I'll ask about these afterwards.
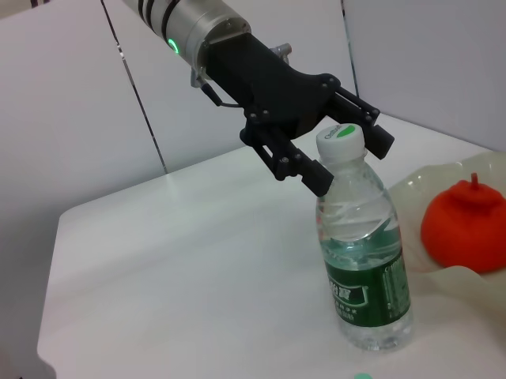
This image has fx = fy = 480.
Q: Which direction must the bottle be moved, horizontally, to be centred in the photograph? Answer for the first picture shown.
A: Left
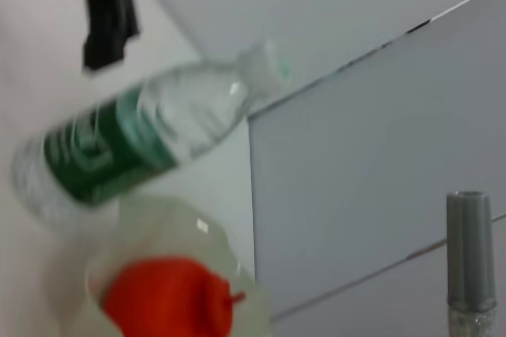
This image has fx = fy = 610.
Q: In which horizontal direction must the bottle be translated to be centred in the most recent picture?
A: Right
